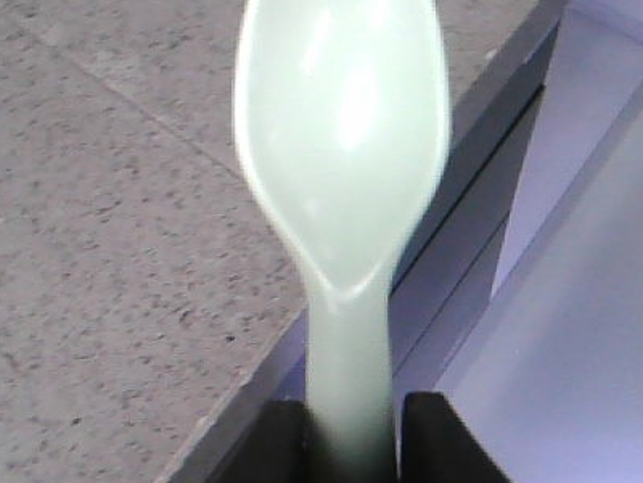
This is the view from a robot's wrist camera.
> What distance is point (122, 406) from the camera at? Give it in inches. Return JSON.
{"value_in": 10.9}
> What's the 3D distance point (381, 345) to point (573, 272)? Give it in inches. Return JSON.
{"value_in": 44.7}
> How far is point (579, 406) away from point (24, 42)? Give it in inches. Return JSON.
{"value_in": 37.3}
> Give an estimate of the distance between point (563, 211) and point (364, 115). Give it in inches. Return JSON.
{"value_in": 46.3}
